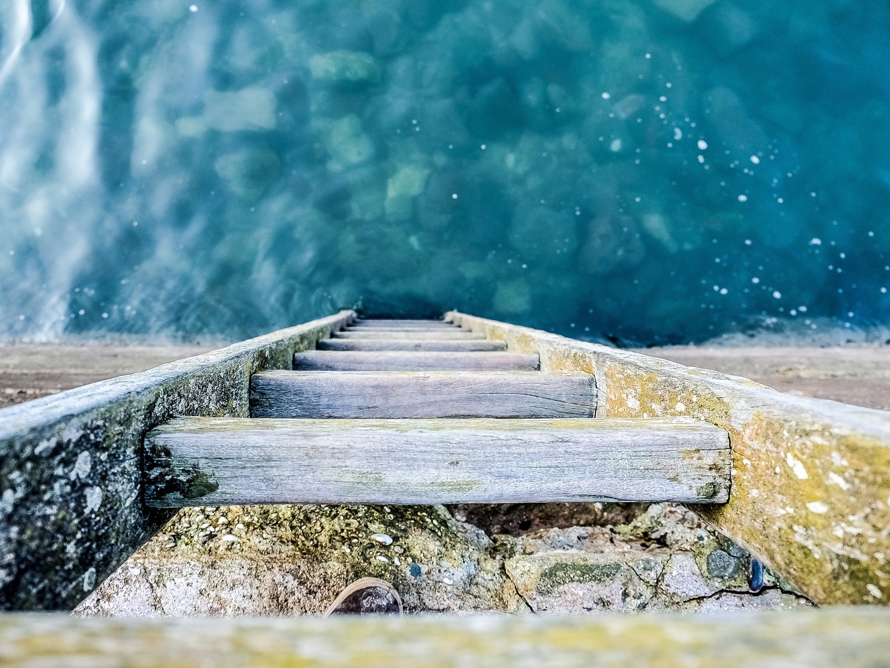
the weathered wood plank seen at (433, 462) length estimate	0.420 m
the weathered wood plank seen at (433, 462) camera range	0.403 m
